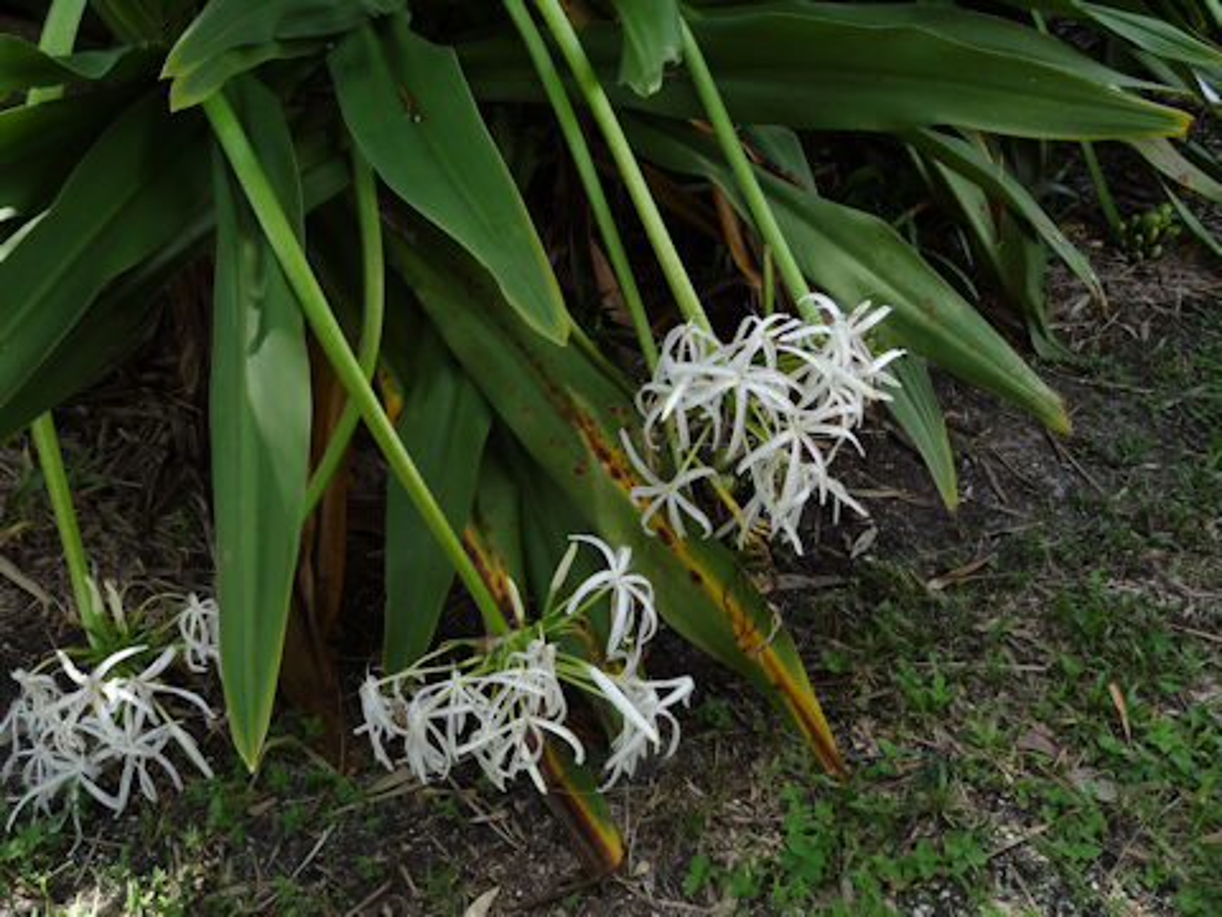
longest dimension the white flower cluster seen at [530, 689]
around 0.24 metres
Not the length, the width: how wide is the plant leaf with brown spot seen at [602, 475]?
around 0.09 metres
Which is at a greater distance from the camera, the thick green stem seen at [342, 347] or the plant leaf with brown spot seen at [602, 475]?
the plant leaf with brown spot
